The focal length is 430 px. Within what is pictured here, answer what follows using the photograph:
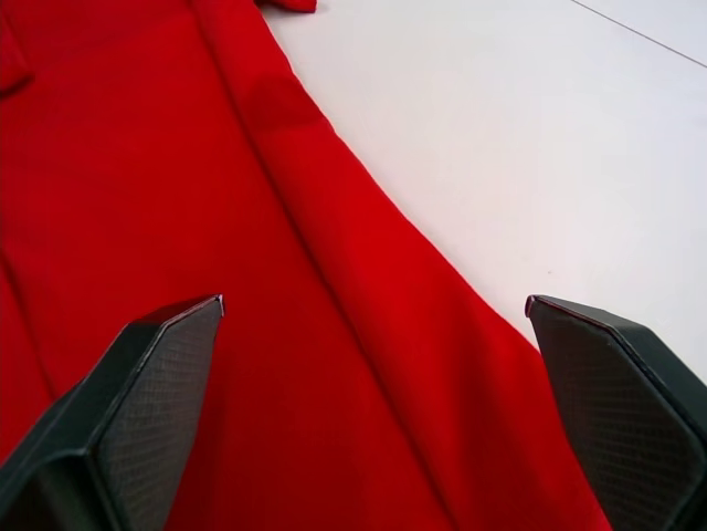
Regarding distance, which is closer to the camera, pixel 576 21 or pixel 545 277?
pixel 545 277

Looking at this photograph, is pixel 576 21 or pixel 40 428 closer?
pixel 40 428

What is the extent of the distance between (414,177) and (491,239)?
1.67 inches

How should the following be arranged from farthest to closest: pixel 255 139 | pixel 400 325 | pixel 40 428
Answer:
1. pixel 255 139
2. pixel 400 325
3. pixel 40 428

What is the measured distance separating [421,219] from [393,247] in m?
0.02

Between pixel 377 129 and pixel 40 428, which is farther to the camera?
pixel 377 129

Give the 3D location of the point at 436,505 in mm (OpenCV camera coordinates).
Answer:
(21, 59, 106)

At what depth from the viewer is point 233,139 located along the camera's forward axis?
0.20 metres

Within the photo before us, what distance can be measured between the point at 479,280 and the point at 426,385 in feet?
0.15

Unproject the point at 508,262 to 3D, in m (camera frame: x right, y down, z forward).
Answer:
(0.056, 0.000, 0.154)

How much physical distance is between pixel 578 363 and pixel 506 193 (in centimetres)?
10.7

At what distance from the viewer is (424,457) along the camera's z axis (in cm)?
11.1

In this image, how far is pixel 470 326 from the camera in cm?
13.0

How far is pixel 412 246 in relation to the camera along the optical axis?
6.03 inches

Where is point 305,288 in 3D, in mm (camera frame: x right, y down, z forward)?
(-16, 8, 148)

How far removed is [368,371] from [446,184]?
0.291 feet

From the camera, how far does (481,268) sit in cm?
15.2

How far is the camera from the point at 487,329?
12.9 centimetres

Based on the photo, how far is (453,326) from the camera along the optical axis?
132 mm

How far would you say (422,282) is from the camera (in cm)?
14.3

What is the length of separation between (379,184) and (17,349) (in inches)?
5.44

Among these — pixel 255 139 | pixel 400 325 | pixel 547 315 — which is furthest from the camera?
pixel 255 139

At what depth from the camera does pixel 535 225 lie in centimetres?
16.4
